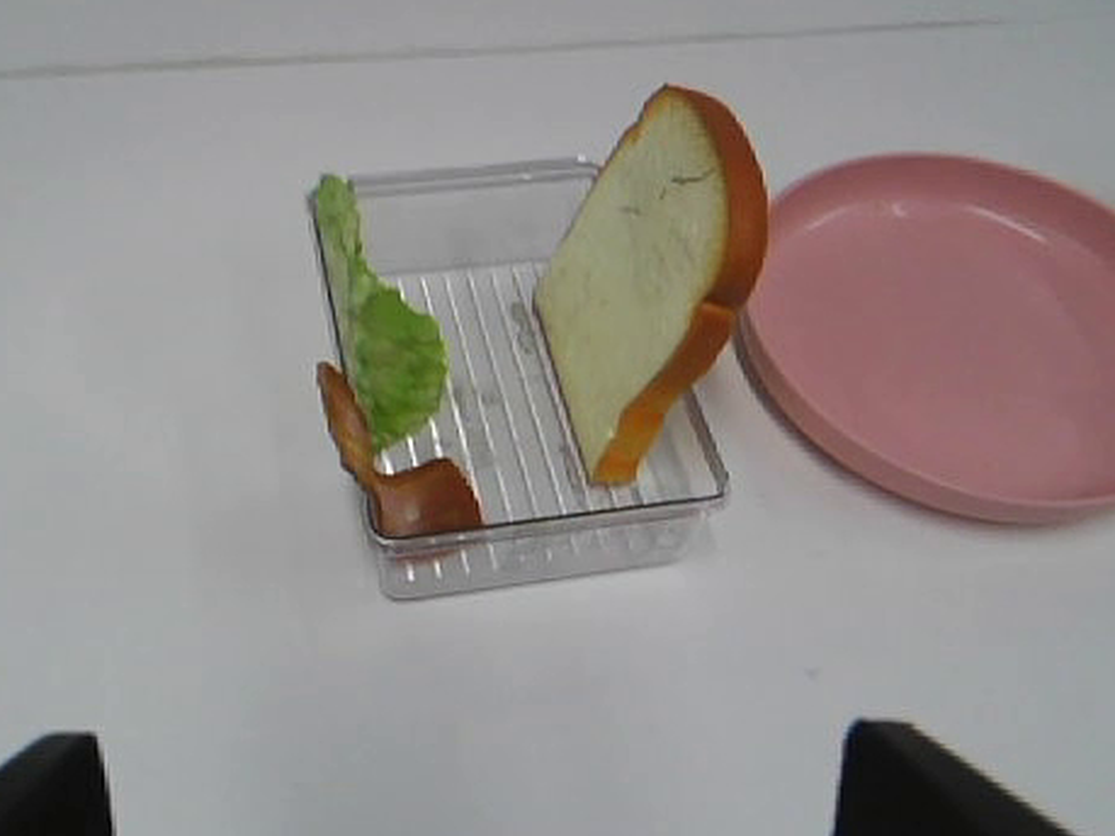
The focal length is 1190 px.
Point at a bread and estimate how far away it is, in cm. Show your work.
Position in the image: (654, 268)
Opposite edges: (571, 417), (739, 124)
Apparent size = √((739 − 571)² + (417 − 124)²) = 338 px
Physical size ≈ 13.5 cm
Distance from the camera = focal length × physical size / apparent size = 1190 × 13.5 / 338 = 47.5 cm
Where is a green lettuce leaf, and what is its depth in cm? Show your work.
Position in the image: (394, 348)
Opposite edges: (325, 179), (422, 425)
Apparent size = √((422 − 325)² + (425 − 179)²) = 264 px
Physical size ≈ 10.6 cm
Distance from the camera = focal length × physical size / apparent size = 1190 × 10.6 / 264 = 47.8 cm
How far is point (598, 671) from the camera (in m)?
0.441
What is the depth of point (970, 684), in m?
0.450
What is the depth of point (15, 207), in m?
0.558
